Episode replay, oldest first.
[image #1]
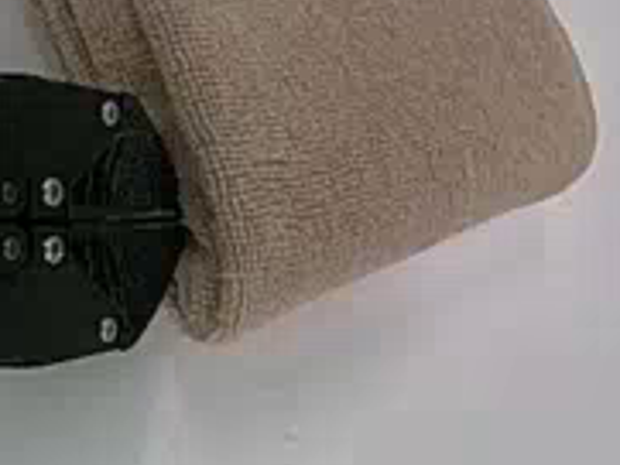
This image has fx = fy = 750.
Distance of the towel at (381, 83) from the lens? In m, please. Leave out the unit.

0.239

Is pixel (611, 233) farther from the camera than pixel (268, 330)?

Yes

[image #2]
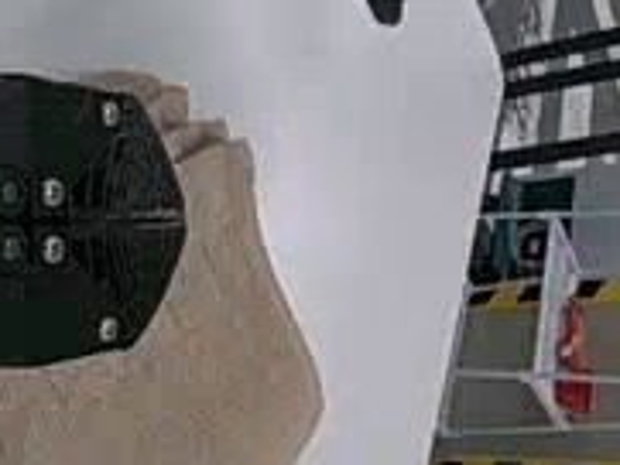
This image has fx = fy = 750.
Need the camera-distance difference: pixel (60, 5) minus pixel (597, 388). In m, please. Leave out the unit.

-1.753

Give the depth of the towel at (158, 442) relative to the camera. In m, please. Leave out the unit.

0.310

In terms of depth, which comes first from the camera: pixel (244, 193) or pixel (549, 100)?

pixel (244, 193)

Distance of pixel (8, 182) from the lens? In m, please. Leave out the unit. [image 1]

0.162

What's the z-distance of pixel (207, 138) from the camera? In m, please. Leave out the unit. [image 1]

0.203

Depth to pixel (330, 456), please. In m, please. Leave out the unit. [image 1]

0.241

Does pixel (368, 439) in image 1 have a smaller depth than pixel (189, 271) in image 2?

Yes

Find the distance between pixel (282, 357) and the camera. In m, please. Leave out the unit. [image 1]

0.240

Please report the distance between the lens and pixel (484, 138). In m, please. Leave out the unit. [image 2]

0.735

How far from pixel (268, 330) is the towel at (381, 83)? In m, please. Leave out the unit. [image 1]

0.087

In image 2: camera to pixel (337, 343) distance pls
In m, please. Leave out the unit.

0.483

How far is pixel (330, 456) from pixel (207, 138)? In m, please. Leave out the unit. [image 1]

0.109

